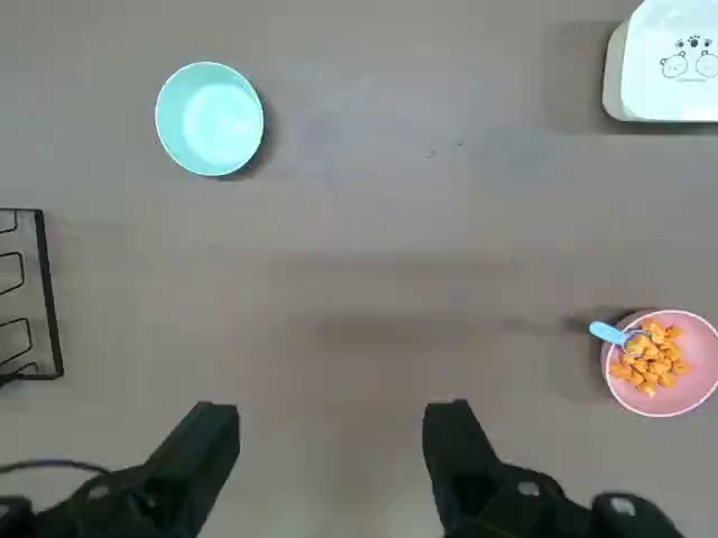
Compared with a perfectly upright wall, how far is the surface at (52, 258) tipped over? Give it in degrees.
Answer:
Approximately 90 deg
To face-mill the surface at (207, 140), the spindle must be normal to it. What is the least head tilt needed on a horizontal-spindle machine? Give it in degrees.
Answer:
Approximately 87 deg
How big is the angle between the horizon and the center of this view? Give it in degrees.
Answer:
Approximately 79 deg
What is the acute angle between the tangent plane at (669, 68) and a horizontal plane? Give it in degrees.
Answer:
Approximately 2 deg
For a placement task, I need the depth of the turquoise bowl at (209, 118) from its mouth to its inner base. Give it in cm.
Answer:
Approximately 3.9 centimeters
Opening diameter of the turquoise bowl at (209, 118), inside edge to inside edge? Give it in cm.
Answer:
Approximately 11.3 centimeters
